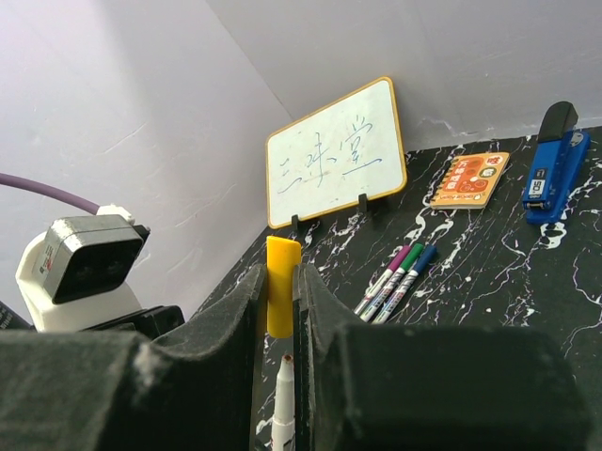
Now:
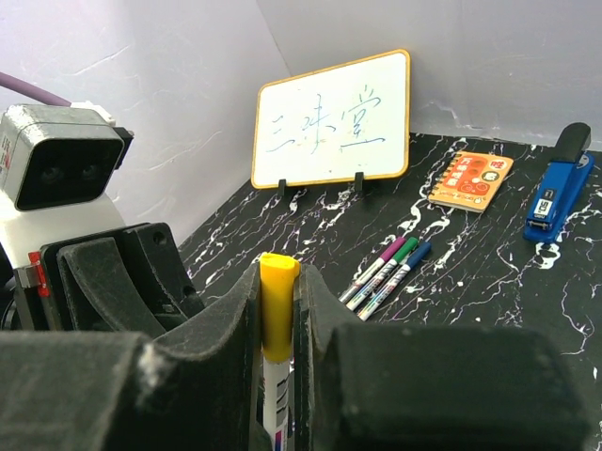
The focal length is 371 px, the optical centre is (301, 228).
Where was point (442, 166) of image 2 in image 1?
[442, 174]
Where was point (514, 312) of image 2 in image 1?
[525, 296]
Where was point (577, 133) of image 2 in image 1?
[559, 112]
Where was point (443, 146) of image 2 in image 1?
[442, 156]
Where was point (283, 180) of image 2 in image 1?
[295, 216]
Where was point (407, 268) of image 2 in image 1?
[415, 273]
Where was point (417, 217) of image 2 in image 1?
[422, 225]
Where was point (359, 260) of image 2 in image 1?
[370, 276]
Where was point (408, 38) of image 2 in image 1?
[389, 66]
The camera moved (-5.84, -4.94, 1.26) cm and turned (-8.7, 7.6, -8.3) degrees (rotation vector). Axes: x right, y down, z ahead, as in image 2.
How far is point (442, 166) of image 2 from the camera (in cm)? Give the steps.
In image 1: (442, 174)
Lens distortion: small
Without the rotation = (442, 174) rotated by (8.7, -7.6, 8.3) degrees = (402, 136)
Parallax in x = 402 − 442 = -40 px
Pixels from centre = 402 − 301 = 101 px
Depth = (focal length × move right − pixels from centre × move ahead) ÷ parallax = (371 × (-5.84) − 101 × 1.26) ÷ (-40) = (-2166.64 − 127.26) ÷ (-40) = -2293.9 ÷ (-40) = 57.3 cm
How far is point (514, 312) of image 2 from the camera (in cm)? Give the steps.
In image 1: (525, 296)
Lens distortion: small
Without the rotation = (525, 296) rotated by (8.7, -7.6, 8.3) degrees = (452, 262)
Parallax in x = 452 − 514 = -62 px
Pixels from centre = 452 − 301 = 151 px
Depth = (focal length × move right − pixels from centre × move ahead) ÷ parallax = (371 × (-5.84) − 151 × 1.26) ÷ (-62) = (-2166.64 − 190.26) ÷ (-62) = -2356.9 ÷ (-62) = 38.0 cm
